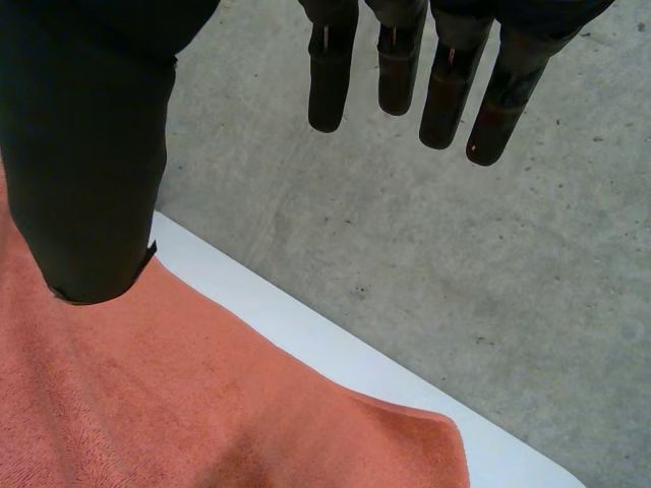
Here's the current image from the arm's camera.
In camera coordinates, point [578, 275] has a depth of 58.3 centimeters.
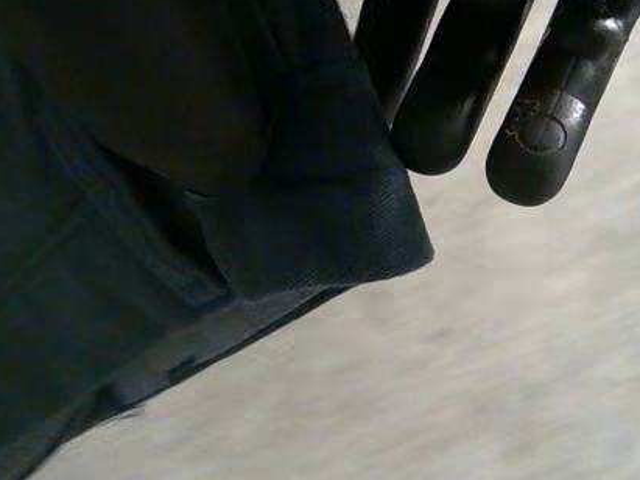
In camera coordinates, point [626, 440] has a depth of 58.5 centimeters.
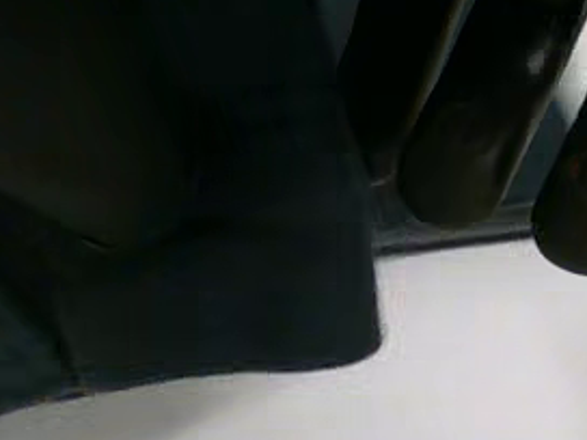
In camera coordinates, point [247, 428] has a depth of 22.7 centimeters.
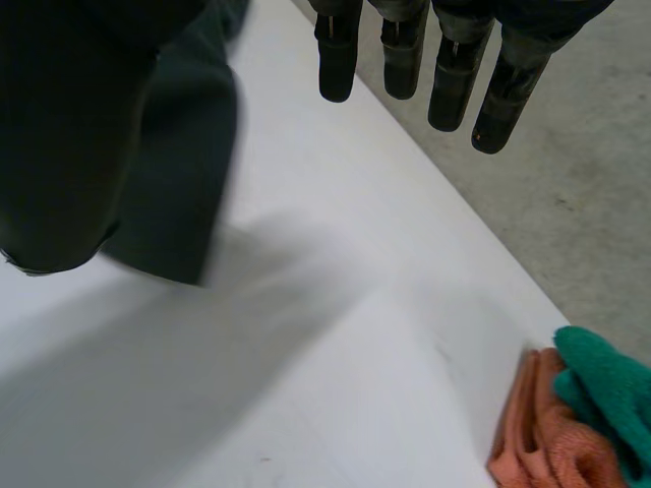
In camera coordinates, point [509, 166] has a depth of 62.7 centimeters.
